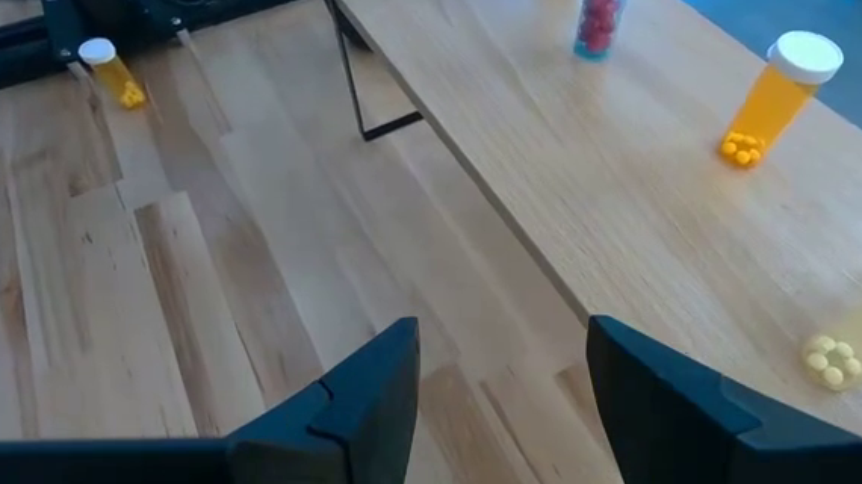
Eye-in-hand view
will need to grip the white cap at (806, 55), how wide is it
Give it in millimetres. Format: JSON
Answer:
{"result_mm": 26}
